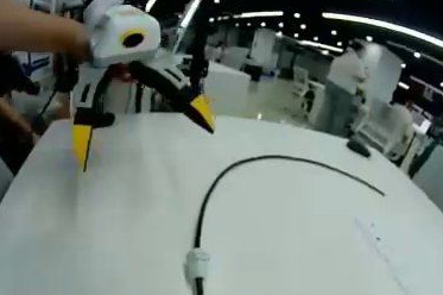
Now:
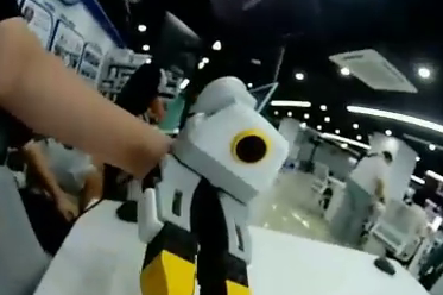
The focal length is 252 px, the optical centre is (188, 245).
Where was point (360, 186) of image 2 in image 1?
[339, 86]
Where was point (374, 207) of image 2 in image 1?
[359, 108]
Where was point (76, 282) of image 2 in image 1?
[39, 182]
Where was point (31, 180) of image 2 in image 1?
[3, 132]
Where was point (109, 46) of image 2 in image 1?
out of view
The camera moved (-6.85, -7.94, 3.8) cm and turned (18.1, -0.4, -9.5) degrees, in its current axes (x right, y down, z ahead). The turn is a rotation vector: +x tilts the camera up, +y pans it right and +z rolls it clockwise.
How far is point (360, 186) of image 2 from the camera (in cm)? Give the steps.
Same point in image 1: (339, 86)
Lens distortion: too large to triangulate
Depth ≈ 307.0 cm
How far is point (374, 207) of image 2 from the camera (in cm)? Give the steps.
Same point in image 1: (359, 108)
Lens distortion: too large to triangulate
Depth ≈ 298.4 cm
